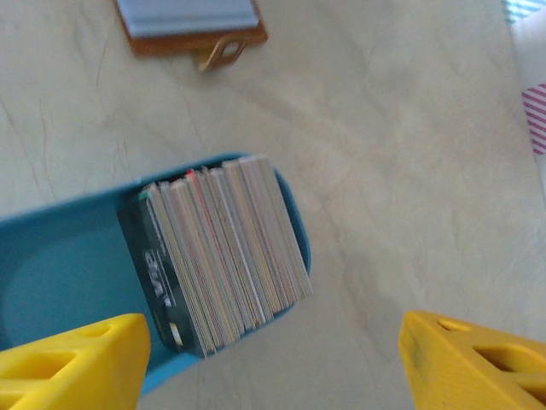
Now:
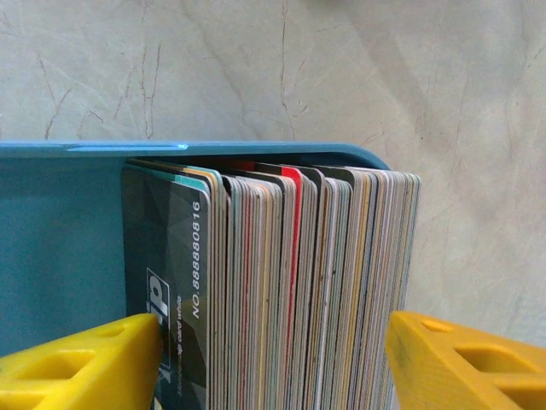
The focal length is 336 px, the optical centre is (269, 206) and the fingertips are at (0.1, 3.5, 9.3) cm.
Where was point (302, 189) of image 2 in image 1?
[199, 177]
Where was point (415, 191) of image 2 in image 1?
[265, 163]
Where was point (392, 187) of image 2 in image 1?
[249, 165]
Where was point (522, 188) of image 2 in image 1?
[409, 138]
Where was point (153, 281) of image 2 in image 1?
[146, 255]
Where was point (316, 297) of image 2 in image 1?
[229, 227]
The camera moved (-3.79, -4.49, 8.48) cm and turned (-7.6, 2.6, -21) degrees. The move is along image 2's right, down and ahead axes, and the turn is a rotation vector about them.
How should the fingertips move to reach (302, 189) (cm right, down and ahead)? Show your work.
In image 1: (199, 177)
Lens distortion: small
Corrected for the turn = (199, 177) rotated by (7.6, -2.6, 21) degrees = (205, 105)
Parallax in x = 205 - 302 = -97 px
Pixels from centre = 205 - 269 = -64 px
Depth = (focal length × move right - pixels from centre × move ahead) / parallax = (336 × (-3.79) - (-64) × 8.48) / (-97) = (-1273.44 - (-542.72)) / (-97) = -730.72 / (-97) = 7.5 cm
Right of the camera = (x - centre x) × depth / focal length = (302 - 269) × 7.5 / 336 = 0.7 cm
Down from the camera = (y - centre y) × depth / focal length = (189 - 206) × 7.5 / 336 = -0.4 cm
From the fingertips = (right, down, depth) - fingertips = (0.7, -0.4, 7.5) - (0.1, 3.5, 9.3) = (0.6, -3.9, -1.8) cm
Between the fingers? no
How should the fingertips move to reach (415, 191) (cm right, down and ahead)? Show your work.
In image 1: (265, 163)
Lens distortion: small
Corrected for the turn = (265, 163) rotated by (7.6, -2.6, 21) degrees = (274, 116)
Parallax in x = 274 - 415 = -141 px
Pixels from centre = 274 - 269 = 5 px
Depth = (focal length × move right - pixels from centre × move ahead) / parallax = (336 × (-3.79) - 5 × 8.48) / (-141) = (-1273.44 - 42.4) / (-141) = -1315.84 / (-141) = 9.3 cm
Right of the camera = (x - centre x) × depth / focal length = (415 - 269) × 9.3 / 336 = 4.0 cm
Down from the camera = (y - centre y) × depth / focal length = (191 - 206) × 9.3 / 336 = -0.4 cm
From the fingertips = (right, down, depth) - fingertips = (4.0, -0.4, 9.3) - (0.1, 3.5, 9.3) = (3.9, -3.9, 0.0) cm
Between the fingers? no
